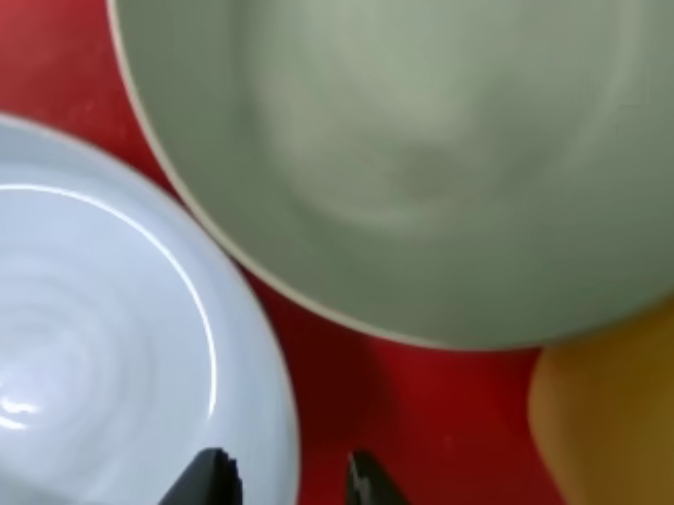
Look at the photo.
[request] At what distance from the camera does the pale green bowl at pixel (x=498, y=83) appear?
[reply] I'd estimate 15.5 centimetres.
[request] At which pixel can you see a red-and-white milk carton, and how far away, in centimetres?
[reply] The camera can't see the red-and-white milk carton from here.
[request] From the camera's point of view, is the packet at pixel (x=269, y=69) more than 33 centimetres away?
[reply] There isn't a packet in this view.
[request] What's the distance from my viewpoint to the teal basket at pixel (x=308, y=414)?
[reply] I can't answer that: there isn't a teal basket in the photo.
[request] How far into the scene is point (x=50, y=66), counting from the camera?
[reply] 14.3 centimetres.
